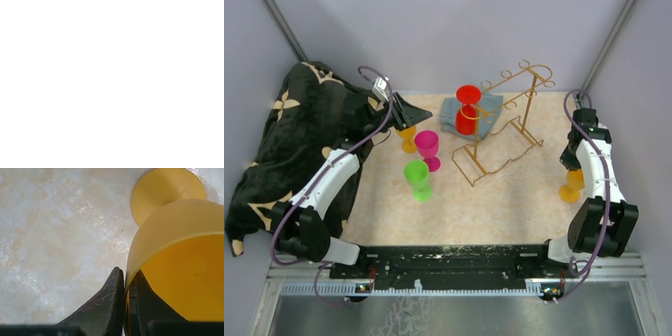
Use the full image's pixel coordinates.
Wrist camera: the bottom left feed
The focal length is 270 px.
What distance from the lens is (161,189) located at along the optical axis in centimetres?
26.1

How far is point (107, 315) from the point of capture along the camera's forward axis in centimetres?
8.5

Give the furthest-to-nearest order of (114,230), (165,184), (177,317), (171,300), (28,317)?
(28,317) > (114,230) > (165,184) > (171,300) > (177,317)

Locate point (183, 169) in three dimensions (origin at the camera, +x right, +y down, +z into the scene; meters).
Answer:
(0.068, -0.079, 0.252)

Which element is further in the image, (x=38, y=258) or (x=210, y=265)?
(x=38, y=258)

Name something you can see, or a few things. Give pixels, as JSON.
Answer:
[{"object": "orange wine glass", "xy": [213, 275]}]

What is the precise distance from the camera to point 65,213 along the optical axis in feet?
0.901

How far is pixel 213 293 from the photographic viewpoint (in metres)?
0.168

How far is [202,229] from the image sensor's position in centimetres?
11.0

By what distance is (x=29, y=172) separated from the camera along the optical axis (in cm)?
25.7

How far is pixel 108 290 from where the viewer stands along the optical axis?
10.9cm

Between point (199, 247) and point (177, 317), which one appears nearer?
point (177, 317)

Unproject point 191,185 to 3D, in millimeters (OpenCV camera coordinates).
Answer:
(78, -65, 258)

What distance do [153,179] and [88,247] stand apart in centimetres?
9.7

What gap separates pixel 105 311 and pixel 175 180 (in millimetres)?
201

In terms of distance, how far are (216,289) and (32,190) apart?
0.622ft

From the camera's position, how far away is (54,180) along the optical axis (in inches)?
10.23

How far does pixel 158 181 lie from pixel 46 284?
164 mm
